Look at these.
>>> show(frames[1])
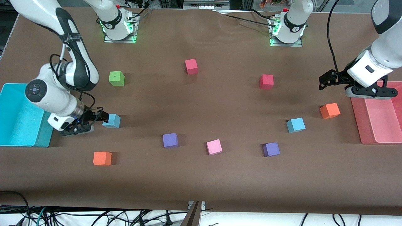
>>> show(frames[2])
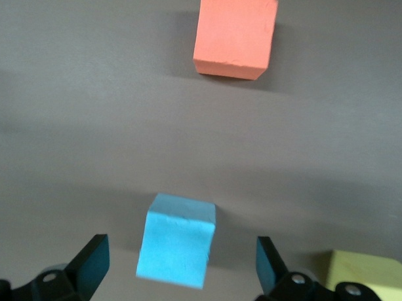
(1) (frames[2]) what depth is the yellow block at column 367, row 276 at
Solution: 229 millimeters.
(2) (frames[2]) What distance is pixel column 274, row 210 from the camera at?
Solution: 270 millimeters.
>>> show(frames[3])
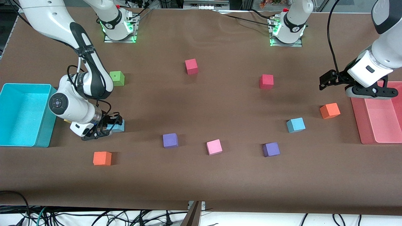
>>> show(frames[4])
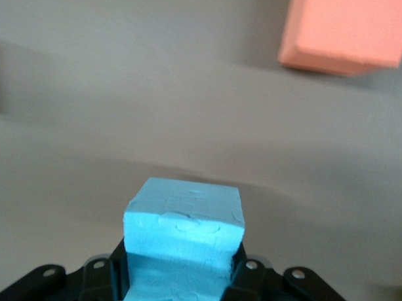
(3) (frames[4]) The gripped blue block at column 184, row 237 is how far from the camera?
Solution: 121 millimeters.
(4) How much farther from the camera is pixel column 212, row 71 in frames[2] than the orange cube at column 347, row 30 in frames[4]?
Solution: 93 millimeters.
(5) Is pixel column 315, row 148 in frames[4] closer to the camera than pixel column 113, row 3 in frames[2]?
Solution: Yep.
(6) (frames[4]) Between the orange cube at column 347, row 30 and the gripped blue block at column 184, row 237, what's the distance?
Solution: 148 millimeters.
